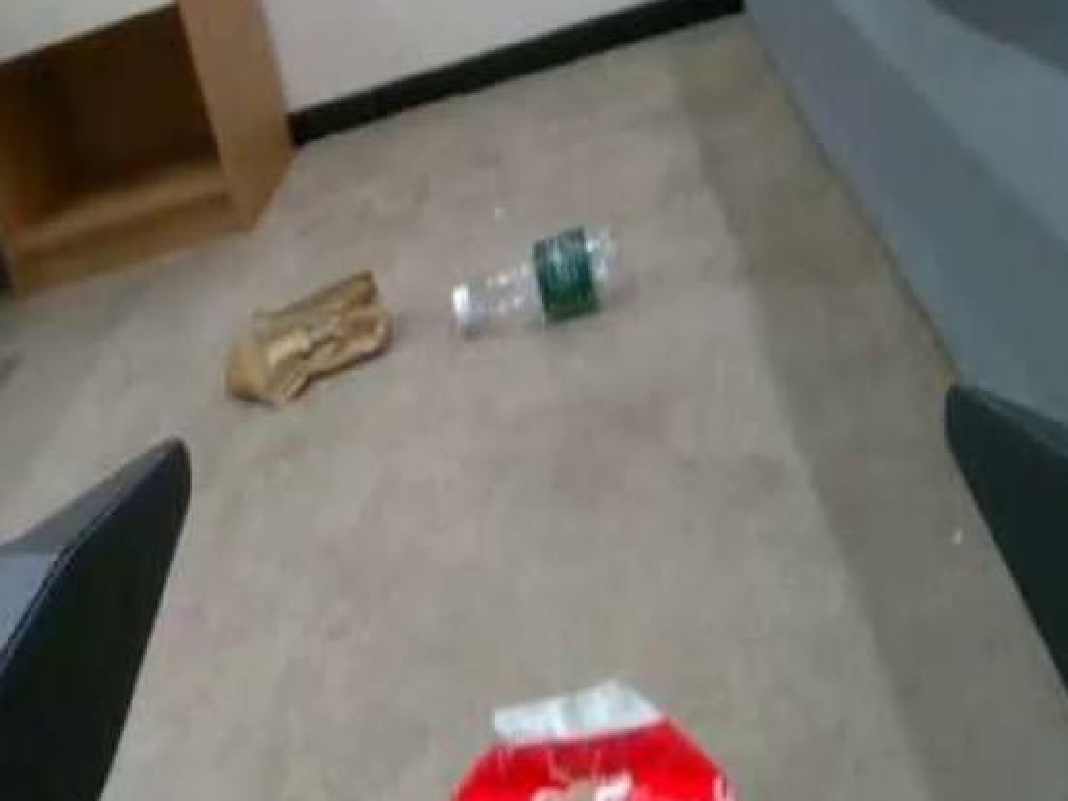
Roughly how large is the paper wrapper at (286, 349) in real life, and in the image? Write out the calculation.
Real size ≈ 17.7 cm
Edges: (226, 380), (380, 303)
Apparent size = √((380 − 226)² + (380 − 303)²) = 172 px
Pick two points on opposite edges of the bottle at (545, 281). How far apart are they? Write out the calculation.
Real size ≈ 17.3 cm
Edges: (452, 313), (616, 258)
Apparent size = √((616 − 452)² + (313 − 258)²) = 173 px
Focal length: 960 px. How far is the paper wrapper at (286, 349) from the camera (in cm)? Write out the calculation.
Depth = focal length × real size ÷ apparent size = 960 × 17.7 ÷ 172 = 98.8 cm
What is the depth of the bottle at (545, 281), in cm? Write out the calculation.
Depth = focal length × real size ÷ apparent size = 960 × 17.3 ÷ 173 = 96.0 cm
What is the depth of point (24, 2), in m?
1.35
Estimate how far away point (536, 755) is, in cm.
48.5
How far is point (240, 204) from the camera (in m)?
1.46
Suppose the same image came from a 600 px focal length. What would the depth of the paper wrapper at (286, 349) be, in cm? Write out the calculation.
Depth = focal length × real size ÷ apparent size = 600 × 17.7 ÷ 172 = 61.7 cm
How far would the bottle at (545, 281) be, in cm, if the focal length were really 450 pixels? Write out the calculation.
Depth = focal length × real size ÷ apparent size = 450 × 17.3 ÷ 173 = 45.0 cm
